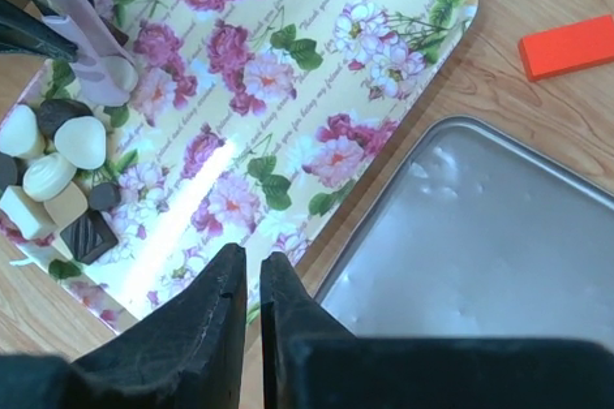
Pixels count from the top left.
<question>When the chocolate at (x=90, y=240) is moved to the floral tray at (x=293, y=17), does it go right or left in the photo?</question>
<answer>right</answer>
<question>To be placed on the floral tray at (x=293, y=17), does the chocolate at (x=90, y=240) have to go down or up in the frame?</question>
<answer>up</answer>
